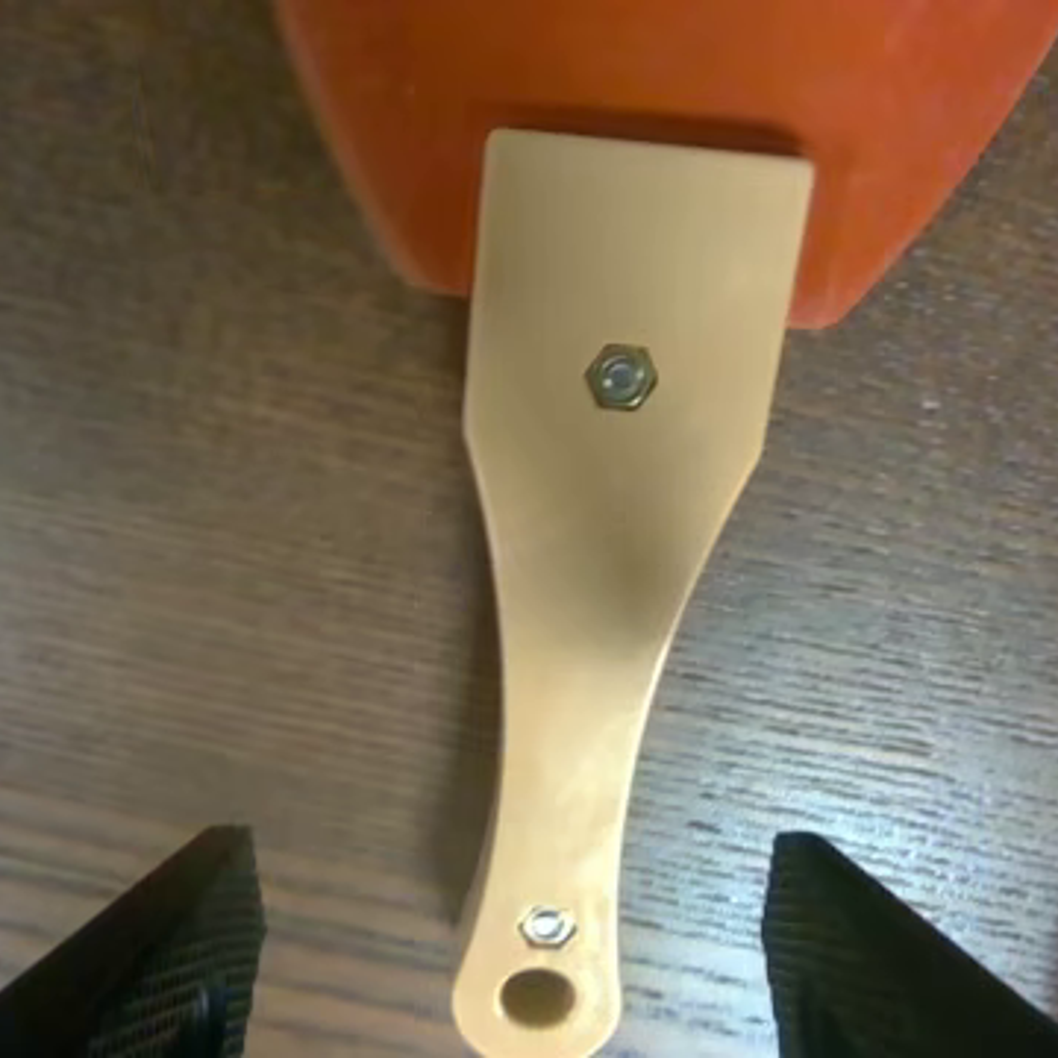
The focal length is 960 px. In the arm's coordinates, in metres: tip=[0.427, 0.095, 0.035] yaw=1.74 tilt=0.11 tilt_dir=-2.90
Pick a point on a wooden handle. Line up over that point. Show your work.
Wooden handle: at (642, 236)
Going straight down, the gripper lands at: (501, 730)
Gap right in the picture ≈ 0.014 m
Gap up in the picture ≈ 0.060 m
Picture right, in the arm's axes = (cos(yaw), sin(yaw)) = (cos(1.74), sin(1.74)) = (-0.168, 0.986)
Picture up, in the arm's axes = (-sin(yaw), cos(yaw)) = (-0.986, -0.168)
Move = gap right * picture right + gap up * picture up = 0.014 * (-0.168, 0.986) + 0.060 * (-0.986, -0.168) = (-0.062, 0.004) m
Goal = tip + move = (0.427, 0.095) + (-0.062, 0.004) = (0.365, 0.099) m
Distance to move = sqrt((-0.062)^2 + 0.004^2) = 0.062 m
Already lined up (within 0.02 m)? 0.062 >= 0.02, so no
